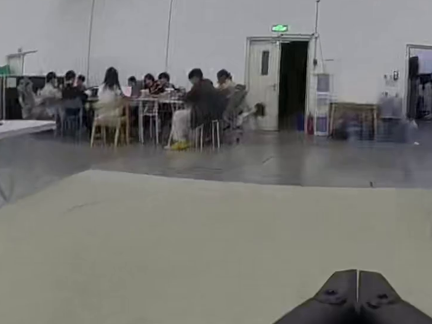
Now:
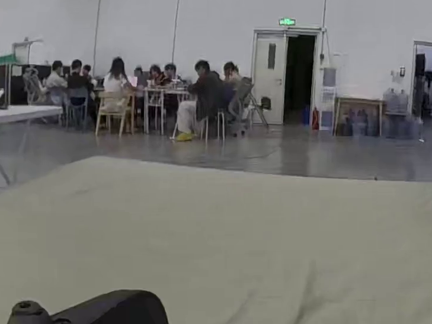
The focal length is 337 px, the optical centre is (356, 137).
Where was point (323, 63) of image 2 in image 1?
[316, 69]
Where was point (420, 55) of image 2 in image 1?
[413, 58]
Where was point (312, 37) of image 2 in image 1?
[304, 43]
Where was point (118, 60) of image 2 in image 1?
[111, 70]
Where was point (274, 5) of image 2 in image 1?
[266, 11]
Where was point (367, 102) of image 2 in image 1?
[361, 106]
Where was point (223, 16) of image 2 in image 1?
[216, 24]
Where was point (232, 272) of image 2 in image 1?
[230, 285]
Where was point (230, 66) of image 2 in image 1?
[223, 73]
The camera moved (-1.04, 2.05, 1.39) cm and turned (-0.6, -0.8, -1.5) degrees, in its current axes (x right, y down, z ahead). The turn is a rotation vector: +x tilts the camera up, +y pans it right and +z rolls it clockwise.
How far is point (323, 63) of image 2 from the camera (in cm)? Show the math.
In image 1: (316, 69)
Lens distortion: small
Corrected for the turn = (316, 69) rotated by (0.6, 0.8, 1.5) degrees = (323, 64)
Disparity in y = 64 - 63 = 1 px, too small to triangulate
Estimated depth: about 721.8 cm
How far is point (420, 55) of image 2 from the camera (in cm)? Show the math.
In image 1: (413, 58)
Lens distortion: small
Corrected for the turn = (413, 58) rotated by (0.6, 0.8, 1.5) degrees = (420, 56)
Disparity in y = 56 - 55 = 1 px, too small to triangulate
Estimated depth: about 775.1 cm
